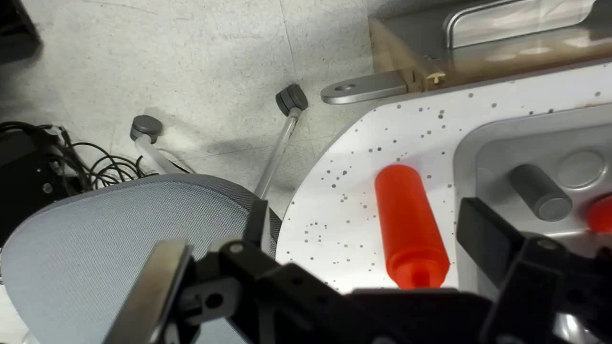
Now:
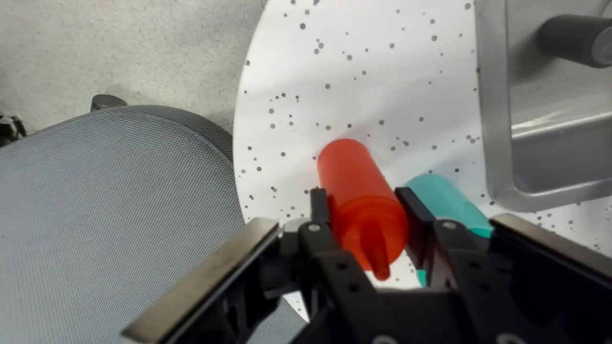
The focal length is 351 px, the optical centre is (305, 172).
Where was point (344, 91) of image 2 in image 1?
[359, 223]
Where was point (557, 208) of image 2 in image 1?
hidden
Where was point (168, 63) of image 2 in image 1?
[201, 93]
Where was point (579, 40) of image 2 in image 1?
[533, 197]
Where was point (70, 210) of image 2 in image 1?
[132, 251]
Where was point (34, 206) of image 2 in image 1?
[104, 245]
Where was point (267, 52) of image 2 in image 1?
[307, 196]
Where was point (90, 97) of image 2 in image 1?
[131, 117]
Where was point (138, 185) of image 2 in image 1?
[189, 238]
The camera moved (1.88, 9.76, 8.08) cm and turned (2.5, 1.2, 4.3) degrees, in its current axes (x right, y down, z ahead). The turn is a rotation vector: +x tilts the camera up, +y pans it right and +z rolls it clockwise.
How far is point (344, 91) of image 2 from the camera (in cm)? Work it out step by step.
Match in image 1: (359, 223)
Lens distortion: small
Without the rotation = (359, 223) rotated by (-2.5, -1.2, -4.3) degrees = (356, 235)
Disparity in y = 235 - 91 = 144 px
Pixels from centre = 235 - 172 = 63 px
Depth = (focal length × move down - pixels from centre × move ahead) / disparity = (351 × 9.76 - 63 × 8.08) / 144 = (3425.76 - 509.04) / 144 = 2916.72 / 144 = 20.3 cm
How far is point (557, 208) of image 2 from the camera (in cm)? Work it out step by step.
Match in image 1: hidden, so can't triangulate
Depth by eye ≈ 23.0 cm
